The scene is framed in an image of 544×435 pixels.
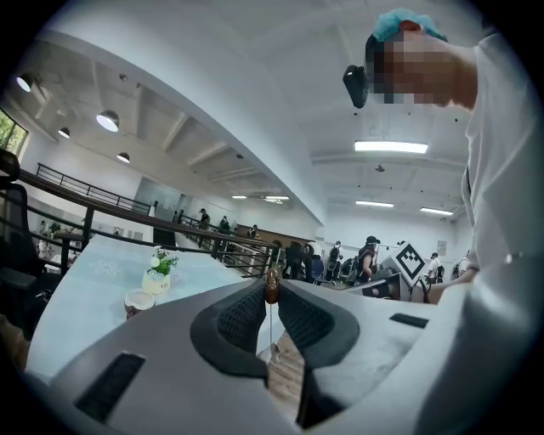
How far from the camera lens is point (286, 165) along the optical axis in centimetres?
272.9

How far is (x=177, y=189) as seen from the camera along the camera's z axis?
6.172 metres

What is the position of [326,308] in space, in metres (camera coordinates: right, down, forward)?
(0.031, 0.052, 0.060)

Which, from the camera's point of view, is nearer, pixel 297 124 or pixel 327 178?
pixel 297 124

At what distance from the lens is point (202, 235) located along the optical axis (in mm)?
1443

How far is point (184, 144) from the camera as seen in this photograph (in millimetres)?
4562

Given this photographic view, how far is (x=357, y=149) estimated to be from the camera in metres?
2.005

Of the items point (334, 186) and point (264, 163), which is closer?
point (264, 163)

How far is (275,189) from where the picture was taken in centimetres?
667.8

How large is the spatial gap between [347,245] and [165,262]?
6.347 meters

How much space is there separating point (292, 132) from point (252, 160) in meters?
1.533

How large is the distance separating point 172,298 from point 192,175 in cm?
810.1

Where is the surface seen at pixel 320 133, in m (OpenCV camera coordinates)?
(1.299, -2.224, 2.937)

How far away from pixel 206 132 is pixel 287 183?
141.92 inches

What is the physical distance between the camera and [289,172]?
2869mm

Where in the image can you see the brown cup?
(138, 302)

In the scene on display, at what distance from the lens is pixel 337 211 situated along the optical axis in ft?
19.459

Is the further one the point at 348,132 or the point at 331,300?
the point at 348,132
